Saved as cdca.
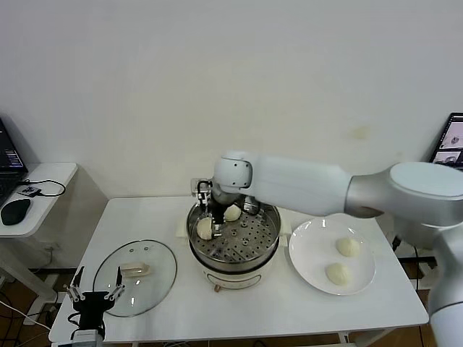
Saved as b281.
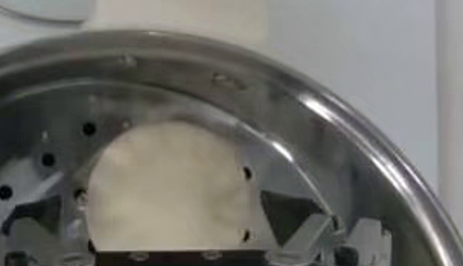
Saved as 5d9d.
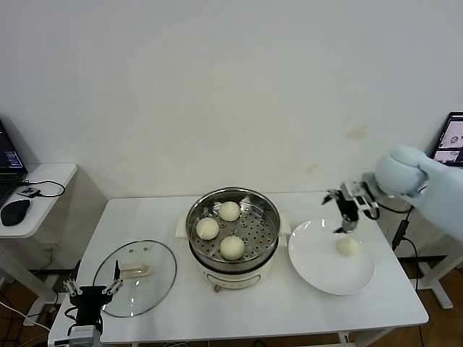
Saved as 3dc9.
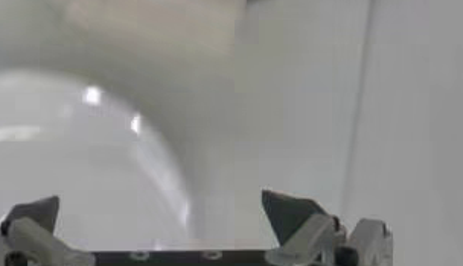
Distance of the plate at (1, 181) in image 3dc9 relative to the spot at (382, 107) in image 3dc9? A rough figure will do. They're about 41 cm apart.
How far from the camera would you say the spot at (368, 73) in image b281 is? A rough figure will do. It's 49 cm away.
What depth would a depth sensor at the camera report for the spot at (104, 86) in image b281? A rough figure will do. Around 25 cm.
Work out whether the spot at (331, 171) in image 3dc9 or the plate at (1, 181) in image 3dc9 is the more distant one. The farther one is the spot at (331, 171) in image 3dc9.
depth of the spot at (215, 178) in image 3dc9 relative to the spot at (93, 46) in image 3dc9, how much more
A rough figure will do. 7 cm farther.
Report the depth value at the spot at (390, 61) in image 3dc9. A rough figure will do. I'd estimate 59 cm.
